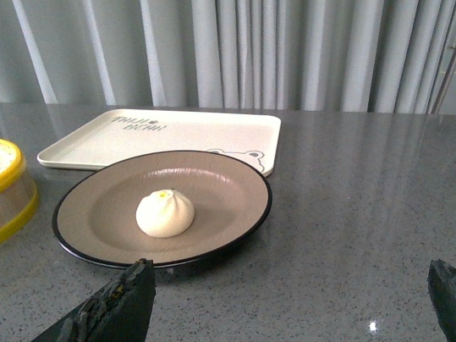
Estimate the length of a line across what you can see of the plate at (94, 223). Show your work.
Actual size ~ 21.5 cm
Edge pixels: (53, 219), (271, 199)
Size in pixels = sqrt((271 - 53)**2 + (219 - 199)**2) = 219 px
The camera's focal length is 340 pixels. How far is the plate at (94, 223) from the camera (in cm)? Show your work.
Depth = focal length * actual size / size in pixels = 340 * 21.5 / 219 = 33.4 cm
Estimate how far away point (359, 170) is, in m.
0.52
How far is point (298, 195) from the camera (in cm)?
45.5
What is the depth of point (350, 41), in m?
0.72
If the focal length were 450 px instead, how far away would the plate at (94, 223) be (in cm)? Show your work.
Depth = focal length * actual size / size in pixels = 450 * 21.5 / 219 = 44.2 cm
